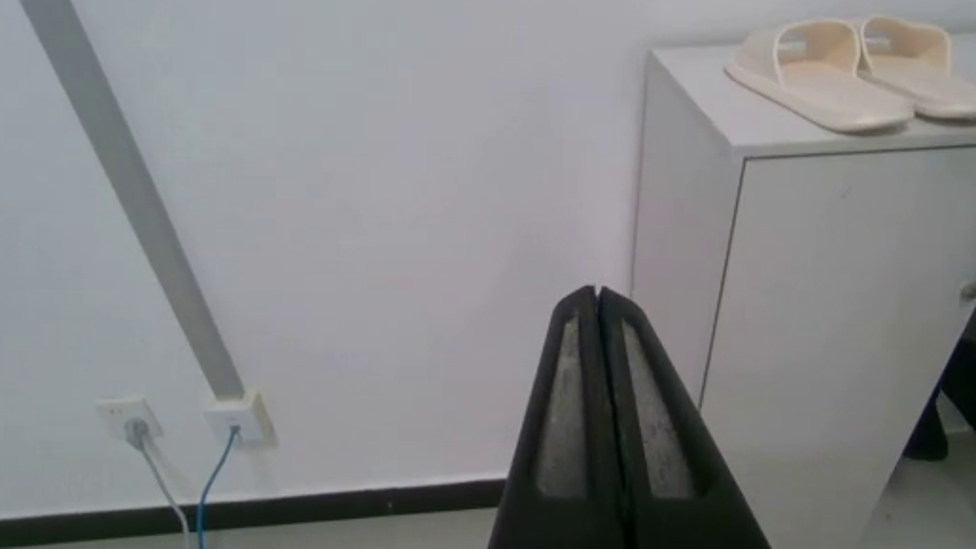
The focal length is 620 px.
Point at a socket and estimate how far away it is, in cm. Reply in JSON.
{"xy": [239, 413], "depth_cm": 95.7}
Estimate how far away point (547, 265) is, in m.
0.894
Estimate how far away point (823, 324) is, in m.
0.616
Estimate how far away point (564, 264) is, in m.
0.895
